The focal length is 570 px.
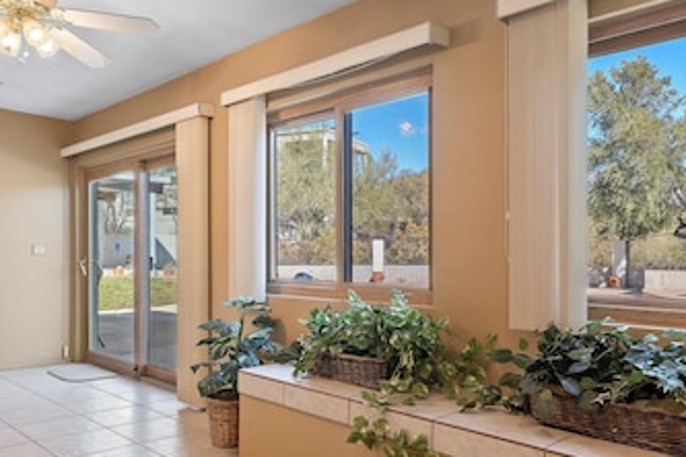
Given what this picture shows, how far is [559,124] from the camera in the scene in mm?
2391

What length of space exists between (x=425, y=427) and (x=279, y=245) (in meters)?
2.11

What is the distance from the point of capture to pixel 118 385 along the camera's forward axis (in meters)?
5.14

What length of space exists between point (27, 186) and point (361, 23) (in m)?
4.47

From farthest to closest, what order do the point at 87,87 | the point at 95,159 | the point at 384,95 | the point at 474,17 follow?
the point at 95,159 → the point at 87,87 → the point at 384,95 → the point at 474,17

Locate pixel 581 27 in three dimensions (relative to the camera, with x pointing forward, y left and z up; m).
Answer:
(2.41, -0.99, 0.82)

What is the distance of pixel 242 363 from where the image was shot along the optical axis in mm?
3567

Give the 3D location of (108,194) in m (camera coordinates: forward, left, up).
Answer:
(6.11, 2.53, 0.35)

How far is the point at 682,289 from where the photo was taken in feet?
7.44

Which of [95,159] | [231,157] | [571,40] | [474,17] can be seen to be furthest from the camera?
[95,159]

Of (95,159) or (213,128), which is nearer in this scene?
(213,128)

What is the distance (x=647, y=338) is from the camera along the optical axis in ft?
6.85

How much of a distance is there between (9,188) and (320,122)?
3978 millimetres

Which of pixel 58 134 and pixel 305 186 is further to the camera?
pixel 58 134

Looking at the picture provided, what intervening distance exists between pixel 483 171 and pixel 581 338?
92cm

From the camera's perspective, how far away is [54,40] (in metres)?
2.95

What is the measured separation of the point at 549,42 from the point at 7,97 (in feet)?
16.9

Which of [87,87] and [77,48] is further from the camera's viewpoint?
[87,87]

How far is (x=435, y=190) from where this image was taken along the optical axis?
292 cm

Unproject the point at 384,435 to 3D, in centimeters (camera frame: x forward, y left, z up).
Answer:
(244, -18, -91)

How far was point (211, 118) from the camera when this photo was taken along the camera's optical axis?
448 centimetres

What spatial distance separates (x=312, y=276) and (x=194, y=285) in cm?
111

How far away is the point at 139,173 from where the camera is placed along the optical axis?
17.9 feet
